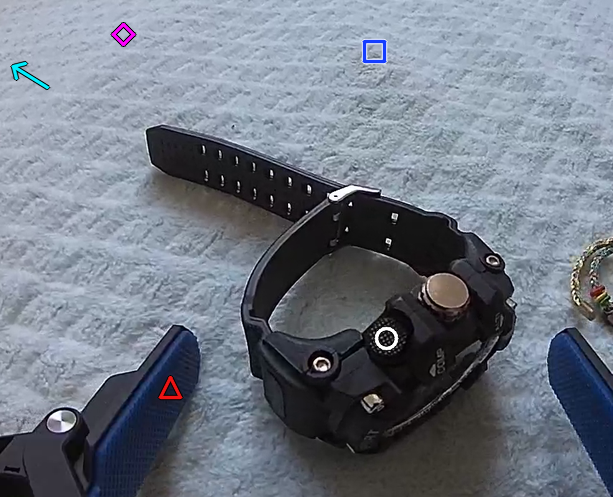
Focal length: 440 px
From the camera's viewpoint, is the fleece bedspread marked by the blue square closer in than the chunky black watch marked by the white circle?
No
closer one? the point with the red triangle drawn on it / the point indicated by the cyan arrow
The point with the red triangle drawn on it
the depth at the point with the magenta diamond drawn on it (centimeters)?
22 cm
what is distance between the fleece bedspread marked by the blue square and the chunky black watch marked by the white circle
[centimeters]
17 cm
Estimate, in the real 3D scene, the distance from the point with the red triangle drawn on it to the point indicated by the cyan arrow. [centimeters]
23 cm
